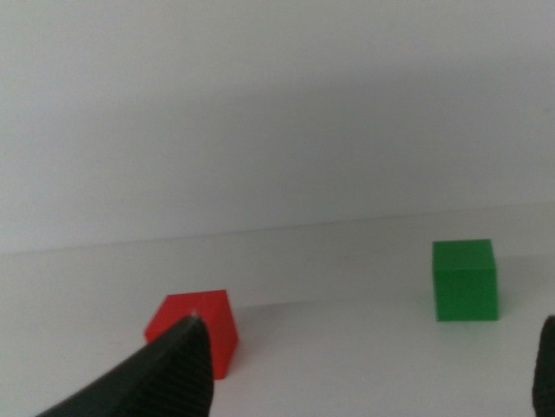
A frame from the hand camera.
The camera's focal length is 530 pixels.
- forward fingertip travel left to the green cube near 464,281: 28.2cm
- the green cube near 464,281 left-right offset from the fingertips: 8.7cm right
